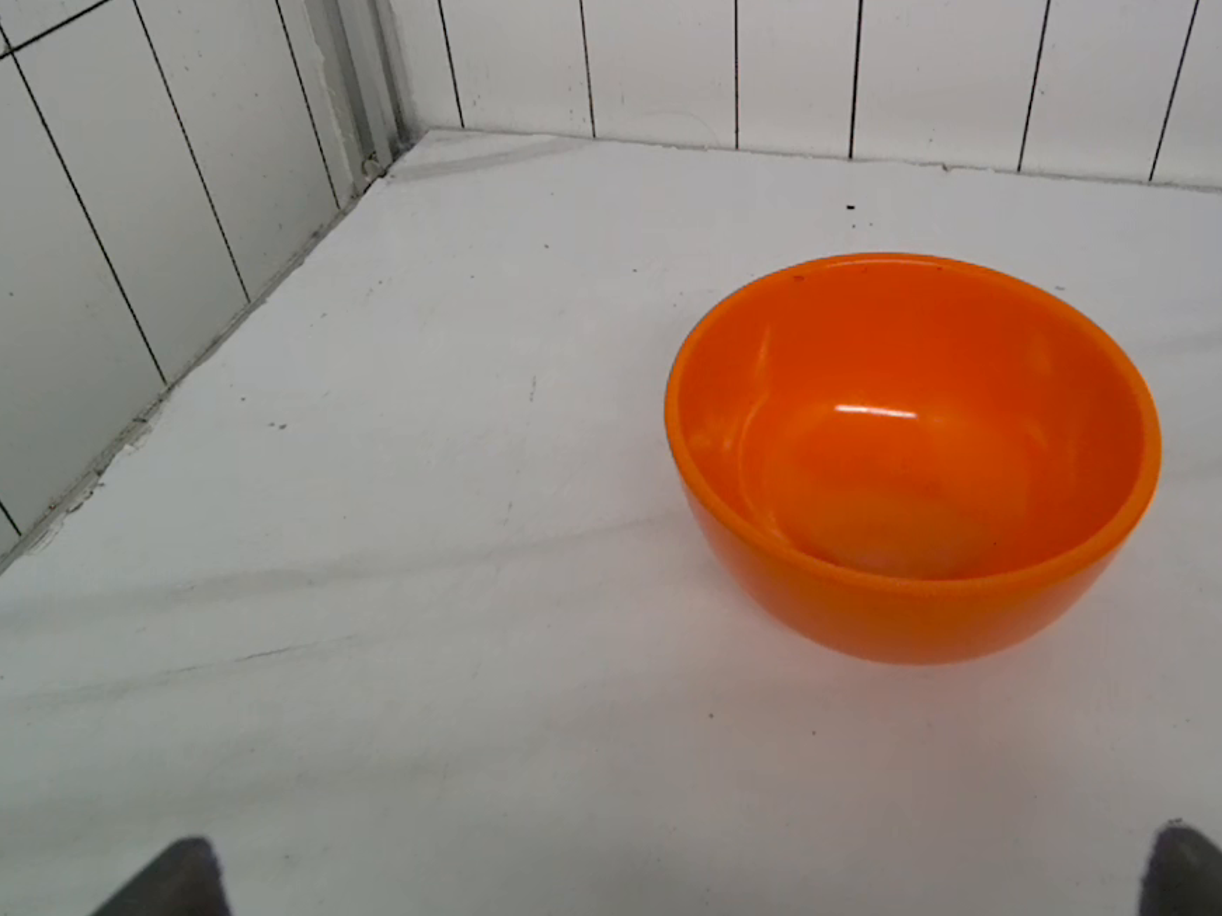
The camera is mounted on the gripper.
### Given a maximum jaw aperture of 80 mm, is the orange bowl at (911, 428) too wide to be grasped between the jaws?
yes

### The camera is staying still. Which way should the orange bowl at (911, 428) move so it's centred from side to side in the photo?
left

